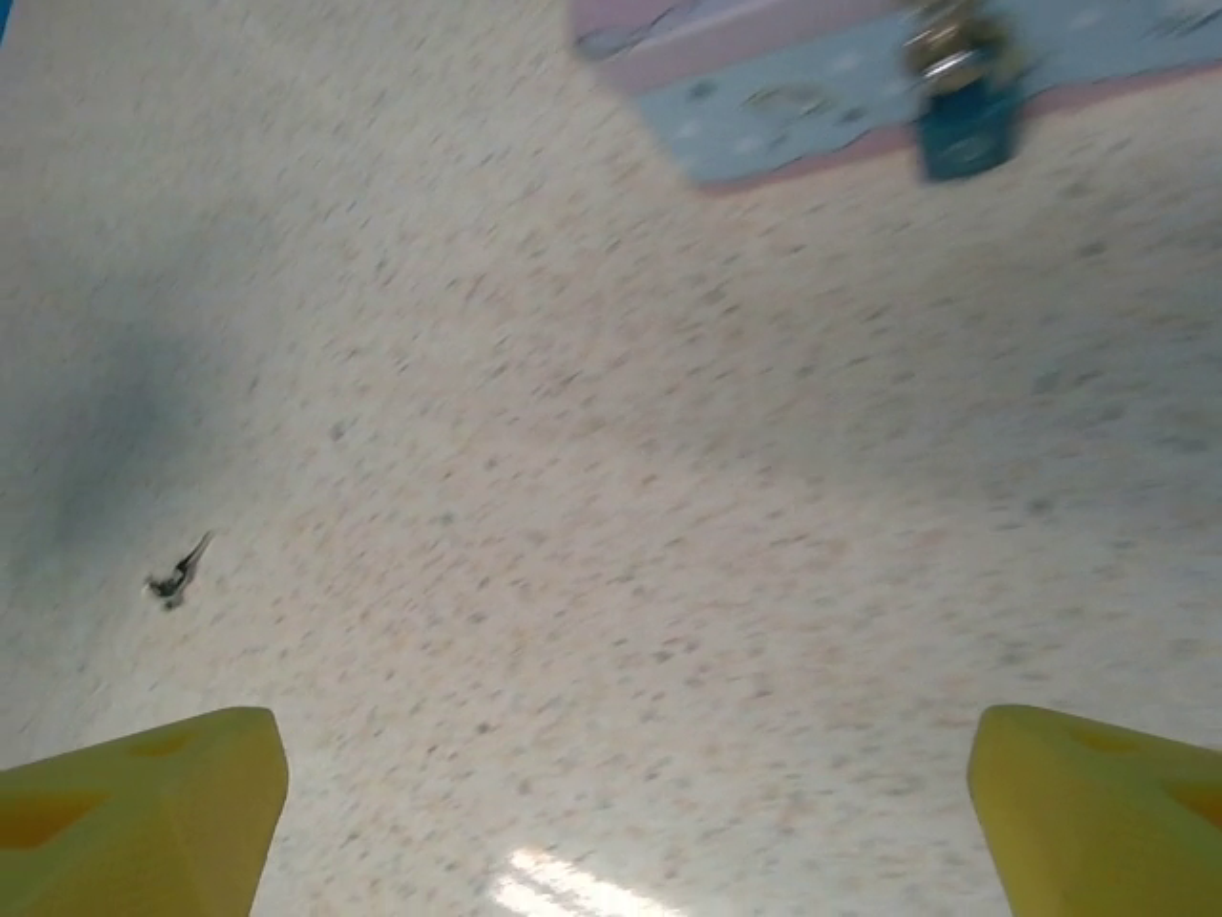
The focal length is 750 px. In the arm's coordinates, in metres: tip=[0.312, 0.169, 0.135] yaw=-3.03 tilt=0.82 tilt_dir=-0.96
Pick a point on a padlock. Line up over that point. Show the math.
Padlock: pixel (959, 106)
Going straight down, the gripper lands at: (835, 689)
Offset right in the picture ≈ 0.048 m
Offset up in the picture ≈ 0.141 m
Picture right, in the arm's axes = (cos(yaw), sin(yaw)) = (cos(-3.03), sin(-3.03)) = (-0.994, -0.111)
Picture up, in the arm's axes = (-sin(yaw), cos(yaw)) = (0.111, -0.994)
Move = offset right × picture right + offset up × picture up = 0.048 × (-0.994, -0.111) + 0.141 × (0.111, -0.994) = (-0.032, -0.145) m
Target = tip + move = (0.312, 0.169) + (-0.032, -0.145) = (0.280, 0.024) m
Distance to move = √((-0.032)² + (-0.145)²) = 0.148 m
Lined up before the move (within 0.02 m)? 0.148 ≥ 0.02, so no
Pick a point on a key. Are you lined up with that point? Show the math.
Key: pixel (178, 568)
Going straight down, the gripper lands at: (835, 689)
Offset right in the picture ≈ -0.295 m
Offset up in the picture ≈ 0.048 m
Picture right, in the arm's axes = (cos(yaw), sin(yaw)) = (cos(-3.03), sin(-3.03)) = (-0.994, -0.111)
Picture up, in the arm's axes = (-sin(yaw), cos(yaw)) = (0.111, -0.994)
Move = offset right × picture right + offset up × picture up = -0.295 × (-0.994, -0.111) + 0.048 × (0.111, -0.994) = (0.299, -0.015) m
Target = tip + move = (0.312, 0.169) + (0.299, -0.015) = (0.611, 0.154) m
Distance to move = √(0.299² + (-0.015)²) = 0.299 m
Lined up (within 0.02 m)? 0.299 ≥ 0.02, so no
